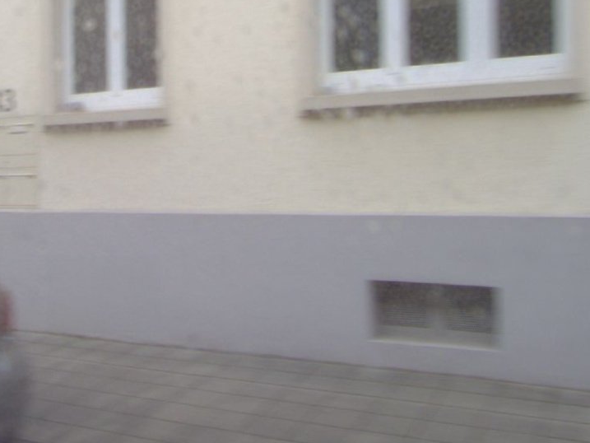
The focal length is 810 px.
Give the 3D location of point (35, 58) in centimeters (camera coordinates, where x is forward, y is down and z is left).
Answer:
(687, -140, 229)

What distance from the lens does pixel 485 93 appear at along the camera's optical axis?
5.56 m

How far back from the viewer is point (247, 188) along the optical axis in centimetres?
624

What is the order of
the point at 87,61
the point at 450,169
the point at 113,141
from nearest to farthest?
the point at 450,169
the point at 113,141
the point at 87,61

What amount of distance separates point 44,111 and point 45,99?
4.4 inches

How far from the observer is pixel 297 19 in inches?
238

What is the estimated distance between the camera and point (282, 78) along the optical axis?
20.0 feet

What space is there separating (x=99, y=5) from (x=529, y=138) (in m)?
5.22

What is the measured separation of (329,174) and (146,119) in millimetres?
1549

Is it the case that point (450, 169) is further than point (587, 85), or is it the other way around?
point (450, 169)

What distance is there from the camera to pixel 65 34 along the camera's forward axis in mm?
6925

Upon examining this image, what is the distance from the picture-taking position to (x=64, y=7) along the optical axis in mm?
6895

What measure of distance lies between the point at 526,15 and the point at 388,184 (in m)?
3.24

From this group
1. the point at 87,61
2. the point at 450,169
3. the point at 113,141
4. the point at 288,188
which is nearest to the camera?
the point at 450,169

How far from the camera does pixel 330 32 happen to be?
6210 millimetres

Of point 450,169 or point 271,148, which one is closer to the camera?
point 450,169

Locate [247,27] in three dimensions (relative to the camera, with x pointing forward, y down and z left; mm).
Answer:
(6162, -1420, 365)

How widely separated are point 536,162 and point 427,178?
0.67m

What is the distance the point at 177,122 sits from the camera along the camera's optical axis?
253 inches

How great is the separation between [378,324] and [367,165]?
3.52ft

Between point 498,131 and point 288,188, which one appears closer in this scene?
point 498,131

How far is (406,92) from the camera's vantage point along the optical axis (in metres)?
5.95

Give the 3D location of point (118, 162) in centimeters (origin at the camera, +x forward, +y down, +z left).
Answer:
(662, -47, 147)
